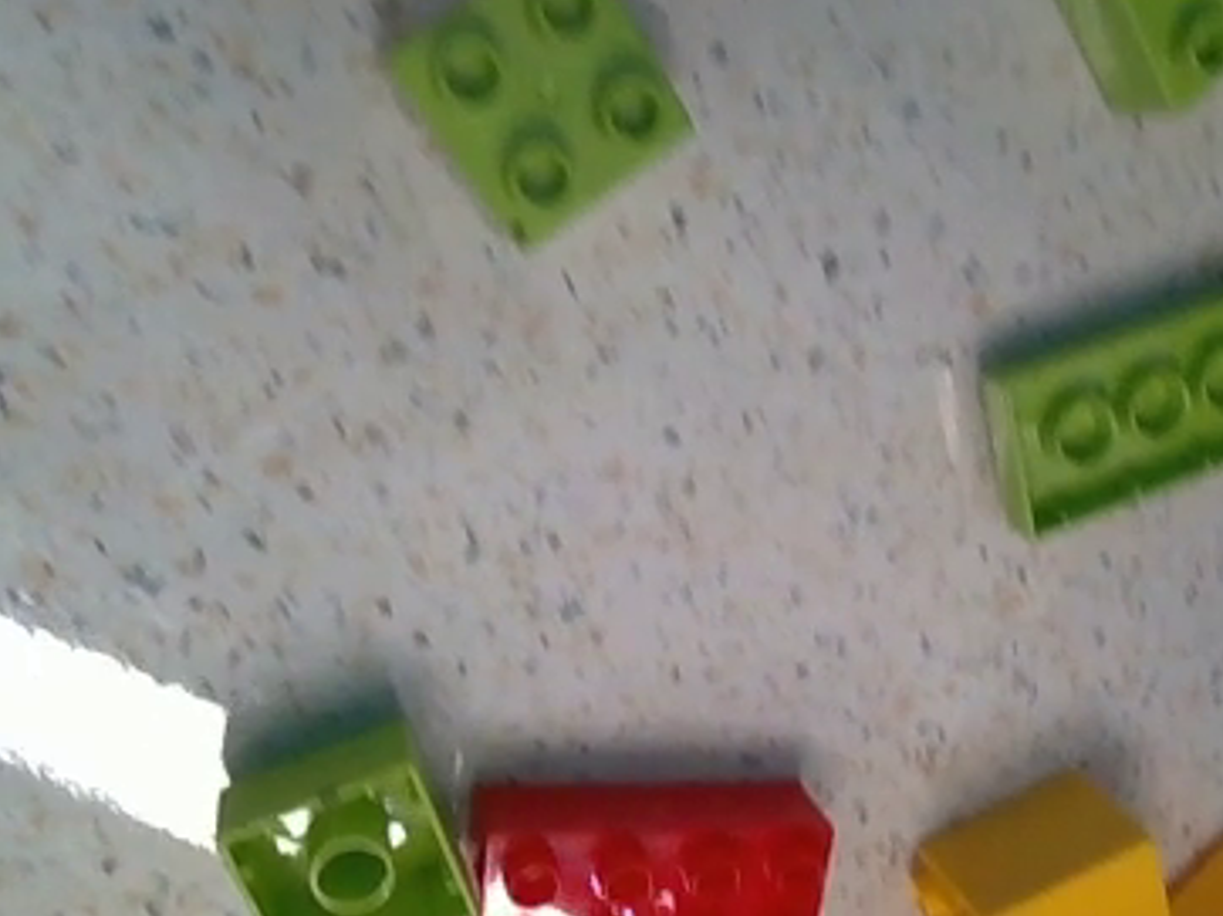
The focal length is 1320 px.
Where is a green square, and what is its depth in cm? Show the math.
Pixel: (336, 843)
Edges: (248, 893), (439, 815)
Size in the image = √((439 - 248)² + (893 - 815)²) = 206 px
Actual size ≈ 3.1 cm
Depth = focal length · actual size / size in the image = 1320 · 3.1 / 206 = 19.9 cm
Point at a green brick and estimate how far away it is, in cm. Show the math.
Pixel: (538, 86)
Edges: (450, 158), (638, 27)
Size in the image = √((638 - 450)² + (158 - 27)²) = 229 px
Actual size ≈ 3.2 cm
Depth = focal length · actual size / size in the image = 1320 · 3.2 / 229 = 18.4 cm
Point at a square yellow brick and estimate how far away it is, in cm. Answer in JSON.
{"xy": [1042, 894], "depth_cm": 24.9}
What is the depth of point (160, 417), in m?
0.20
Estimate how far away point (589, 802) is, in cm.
23.5
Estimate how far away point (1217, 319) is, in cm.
24.2
